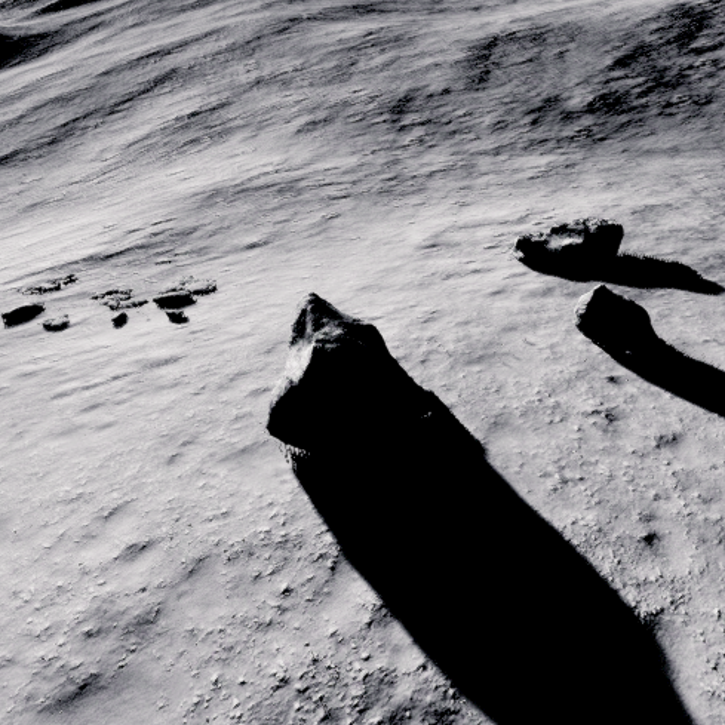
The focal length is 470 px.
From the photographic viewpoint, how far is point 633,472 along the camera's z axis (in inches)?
314

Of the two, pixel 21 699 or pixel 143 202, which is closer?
pixel 21 699

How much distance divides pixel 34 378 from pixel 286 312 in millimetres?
7016

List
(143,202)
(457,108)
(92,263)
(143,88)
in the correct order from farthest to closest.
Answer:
1. (143,88)
2. (457,108)
3. (143,202)
4. (92,263)

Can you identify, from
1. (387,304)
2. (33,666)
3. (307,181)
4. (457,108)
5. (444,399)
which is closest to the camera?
(33,666)

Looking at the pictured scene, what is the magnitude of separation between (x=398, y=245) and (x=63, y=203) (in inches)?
1246

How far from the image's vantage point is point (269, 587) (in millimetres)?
6844

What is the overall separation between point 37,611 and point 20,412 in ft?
19.9

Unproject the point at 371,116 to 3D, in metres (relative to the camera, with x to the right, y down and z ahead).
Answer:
(0.74, -20.30, 38.80)

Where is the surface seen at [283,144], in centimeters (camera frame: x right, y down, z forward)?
(-607, -1686, 3644)

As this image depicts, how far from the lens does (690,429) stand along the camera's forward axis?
342 inches

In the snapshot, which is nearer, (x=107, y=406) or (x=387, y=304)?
(x=107, y=406)

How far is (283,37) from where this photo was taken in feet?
220

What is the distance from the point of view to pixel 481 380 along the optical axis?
10541 millimetres

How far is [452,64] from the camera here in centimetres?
4572

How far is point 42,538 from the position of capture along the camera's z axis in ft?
26.1

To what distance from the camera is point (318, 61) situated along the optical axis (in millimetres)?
54766

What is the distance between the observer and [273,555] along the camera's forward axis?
7.25 metres

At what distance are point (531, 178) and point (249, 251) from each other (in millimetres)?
16558

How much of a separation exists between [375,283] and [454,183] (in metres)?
13.7

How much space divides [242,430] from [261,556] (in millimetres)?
3083

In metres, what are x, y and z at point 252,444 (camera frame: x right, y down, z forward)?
(-2.16, 1.60, 9.36)

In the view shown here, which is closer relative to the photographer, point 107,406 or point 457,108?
point 107,406
